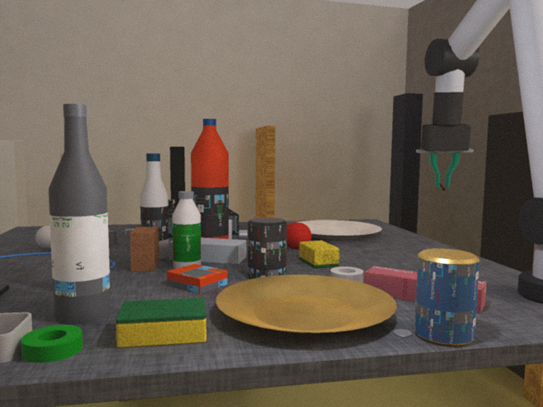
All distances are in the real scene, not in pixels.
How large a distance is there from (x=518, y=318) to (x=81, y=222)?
0.633m

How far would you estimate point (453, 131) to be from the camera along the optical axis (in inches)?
40.32

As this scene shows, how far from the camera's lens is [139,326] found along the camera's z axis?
1.868 ft

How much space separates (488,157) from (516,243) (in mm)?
468

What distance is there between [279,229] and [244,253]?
0.204 metres

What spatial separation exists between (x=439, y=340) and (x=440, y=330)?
1.4 centimetres

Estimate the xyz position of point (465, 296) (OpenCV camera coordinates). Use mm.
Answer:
(238, 113, 572)

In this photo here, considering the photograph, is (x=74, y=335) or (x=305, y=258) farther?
(x=305, y=258)

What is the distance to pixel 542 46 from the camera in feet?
2.544

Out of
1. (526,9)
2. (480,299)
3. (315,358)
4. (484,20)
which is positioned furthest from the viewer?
(484,20)

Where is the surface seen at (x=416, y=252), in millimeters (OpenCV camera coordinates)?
(348, 116, 1124)

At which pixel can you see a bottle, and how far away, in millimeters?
(79, 228), 631 millimeters

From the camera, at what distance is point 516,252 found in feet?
7.191

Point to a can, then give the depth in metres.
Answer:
(267,247), 0.848 metres

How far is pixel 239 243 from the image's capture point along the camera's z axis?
1.009 metres

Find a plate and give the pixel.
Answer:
[306,304]

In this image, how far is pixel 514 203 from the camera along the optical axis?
220.1 cm

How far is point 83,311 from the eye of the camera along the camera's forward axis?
64.5 centimetres

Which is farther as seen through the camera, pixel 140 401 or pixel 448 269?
pixel 140 401

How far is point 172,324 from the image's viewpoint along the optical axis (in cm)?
57.6
